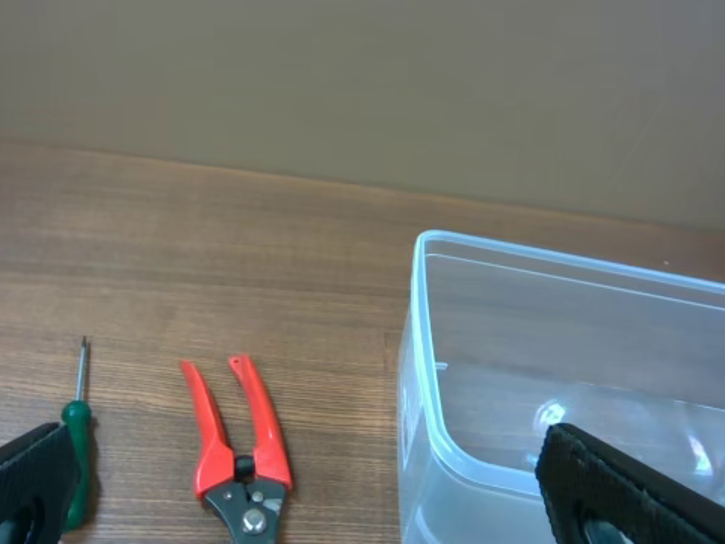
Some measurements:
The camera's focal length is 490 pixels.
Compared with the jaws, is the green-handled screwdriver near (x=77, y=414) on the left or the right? left
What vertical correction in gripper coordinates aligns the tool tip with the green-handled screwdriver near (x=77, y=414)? down by 121 millimetres
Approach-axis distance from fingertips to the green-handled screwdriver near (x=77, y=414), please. roughly 141 millimetres
